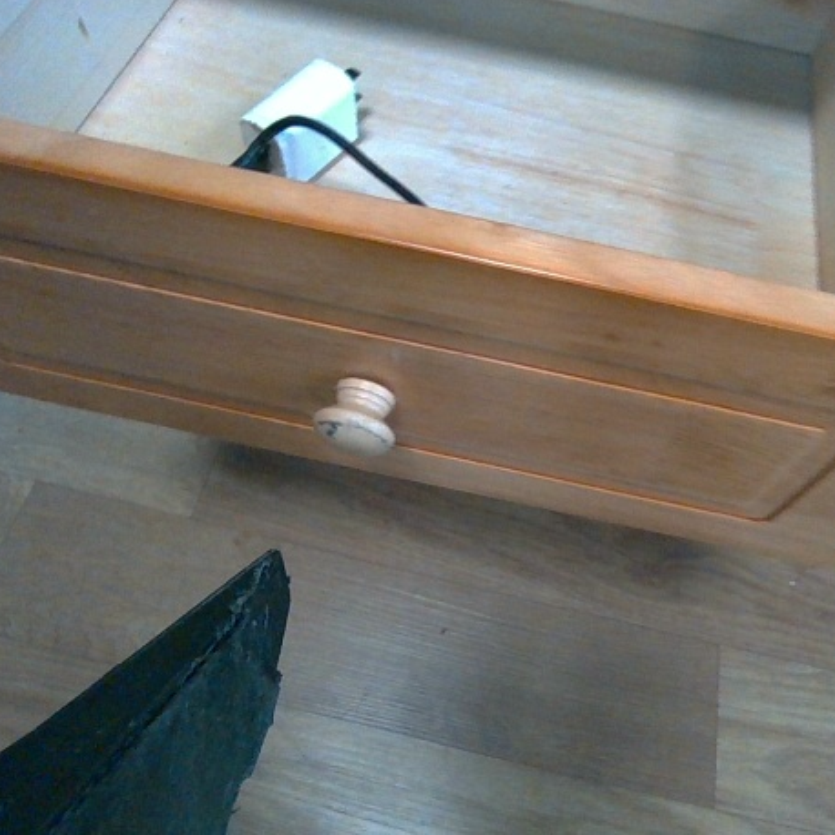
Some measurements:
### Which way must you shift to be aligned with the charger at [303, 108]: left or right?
left

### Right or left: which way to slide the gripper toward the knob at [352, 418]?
left

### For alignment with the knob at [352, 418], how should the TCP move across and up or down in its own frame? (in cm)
left: 5.6, then down: 4.2

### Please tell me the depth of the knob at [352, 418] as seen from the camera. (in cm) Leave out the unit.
21.6

